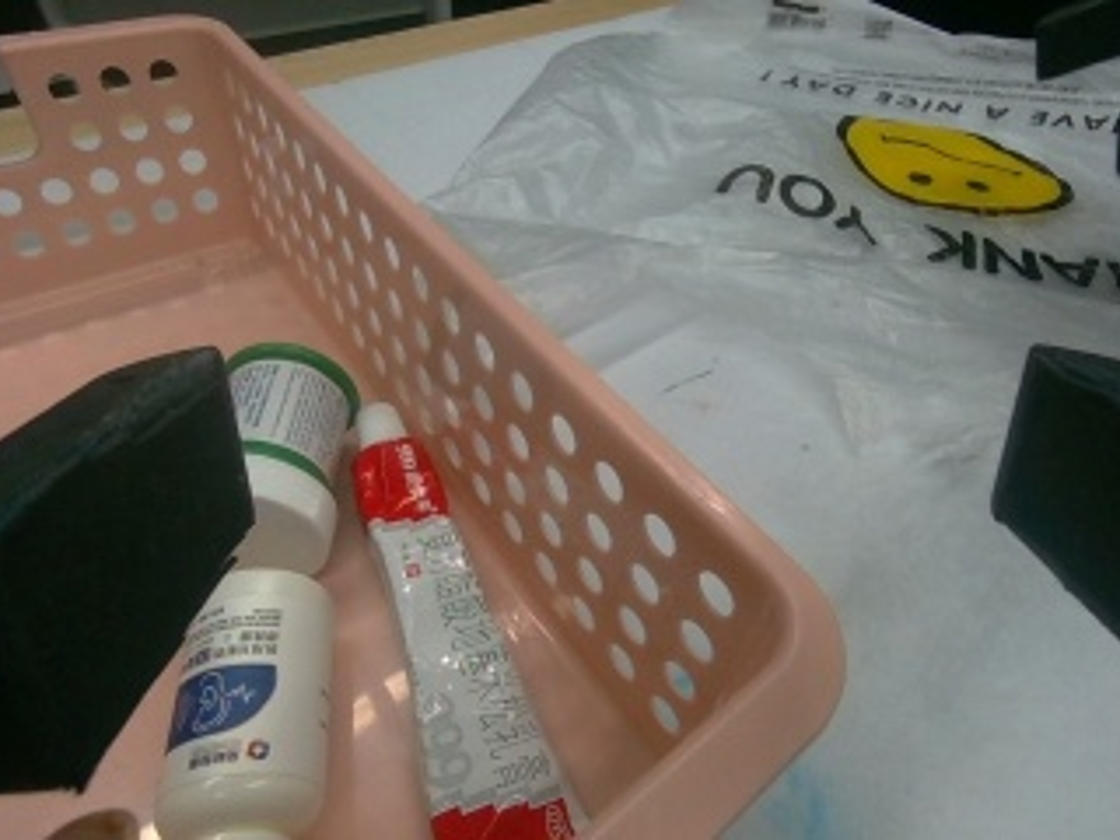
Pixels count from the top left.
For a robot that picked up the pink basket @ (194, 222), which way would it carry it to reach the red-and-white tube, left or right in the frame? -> right
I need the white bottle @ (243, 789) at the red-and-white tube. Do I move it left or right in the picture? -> right
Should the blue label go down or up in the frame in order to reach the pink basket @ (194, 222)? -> up
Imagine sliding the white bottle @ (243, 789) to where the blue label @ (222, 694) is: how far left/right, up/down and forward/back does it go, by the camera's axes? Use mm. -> 8 left, then 15 up, then 9 forward
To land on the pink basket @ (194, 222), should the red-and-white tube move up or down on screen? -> up
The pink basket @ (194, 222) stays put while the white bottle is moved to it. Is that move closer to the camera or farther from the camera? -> farther
